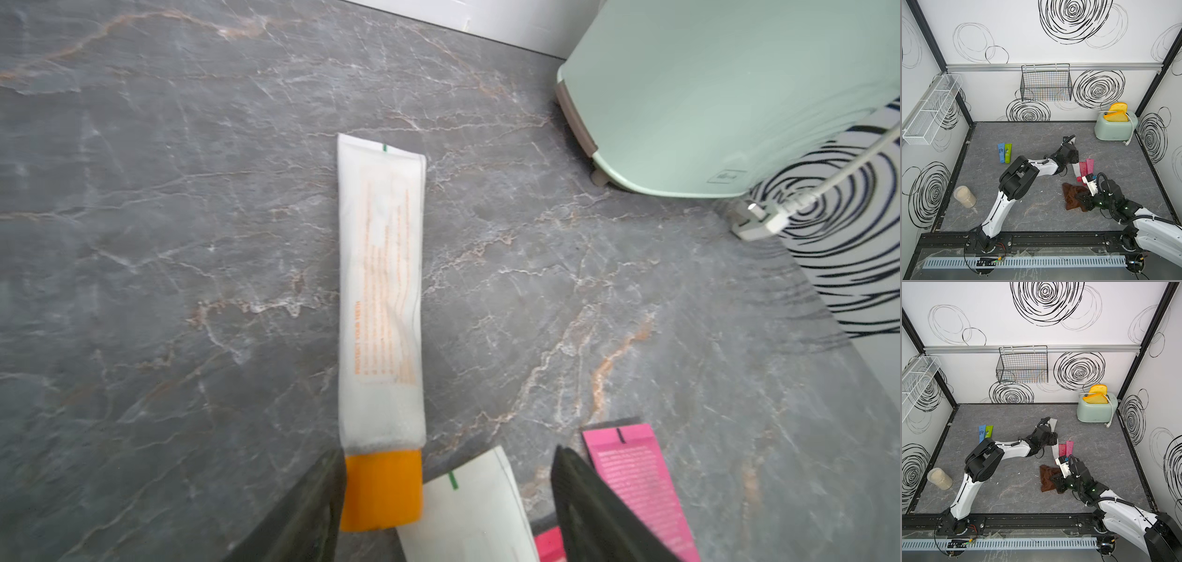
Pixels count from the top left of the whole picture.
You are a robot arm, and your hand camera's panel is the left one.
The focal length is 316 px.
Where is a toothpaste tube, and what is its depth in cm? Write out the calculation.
Pixel: (380, 291)
Edges: (381, 144), (381, 529)
Span in the image = 529 - 144 = 385 px
Actual span ≈ 16.1 cm
Depth = focal length · actual span / span in the image = 316 · 16.1 / 385 = 13.2 cm
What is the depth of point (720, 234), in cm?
30.2
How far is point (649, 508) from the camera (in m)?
0.145
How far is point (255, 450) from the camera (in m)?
0.112
